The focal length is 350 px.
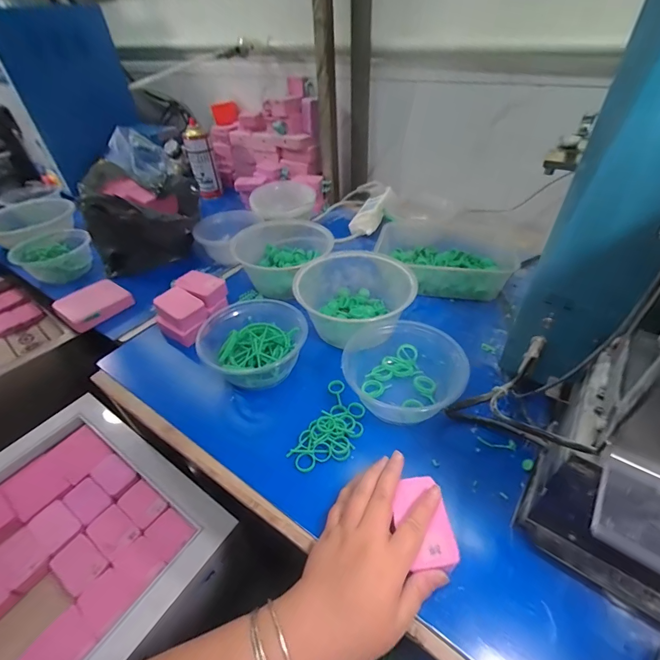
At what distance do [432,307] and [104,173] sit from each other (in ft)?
2.347

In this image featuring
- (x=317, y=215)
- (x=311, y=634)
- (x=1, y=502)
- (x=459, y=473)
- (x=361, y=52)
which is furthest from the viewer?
(x=317, y=215)

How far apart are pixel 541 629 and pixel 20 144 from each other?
1.390m

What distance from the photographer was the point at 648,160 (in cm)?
24.8

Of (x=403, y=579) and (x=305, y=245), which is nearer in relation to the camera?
(x=403, y=579)

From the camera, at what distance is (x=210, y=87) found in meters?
1.009

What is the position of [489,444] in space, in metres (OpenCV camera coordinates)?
(0.171, 0.122, 0.375)

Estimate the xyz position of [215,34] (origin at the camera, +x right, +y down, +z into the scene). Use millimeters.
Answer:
(-357, -923, 1092)

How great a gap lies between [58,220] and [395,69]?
772mm

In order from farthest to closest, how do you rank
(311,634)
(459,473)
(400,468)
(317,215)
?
(317,215)
(459,473)
(400,468)
(311,634)

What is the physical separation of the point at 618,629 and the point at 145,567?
1.603 feet

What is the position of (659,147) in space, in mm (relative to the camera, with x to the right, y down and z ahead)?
(228, -126, 242)

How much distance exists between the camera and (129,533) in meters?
0.481

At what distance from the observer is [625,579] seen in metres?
0.269

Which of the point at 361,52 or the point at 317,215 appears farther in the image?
the point at 317,215

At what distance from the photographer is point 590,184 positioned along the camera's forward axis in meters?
0.279

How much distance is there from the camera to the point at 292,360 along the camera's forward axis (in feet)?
1.509

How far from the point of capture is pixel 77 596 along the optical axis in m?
0.432

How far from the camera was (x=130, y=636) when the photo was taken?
38.6cm

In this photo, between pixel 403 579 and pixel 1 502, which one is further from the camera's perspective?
pixel 1 502

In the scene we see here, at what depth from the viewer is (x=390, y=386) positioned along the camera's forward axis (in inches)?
16.78

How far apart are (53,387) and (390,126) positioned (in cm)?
91.2

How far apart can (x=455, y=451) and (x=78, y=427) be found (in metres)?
0.616
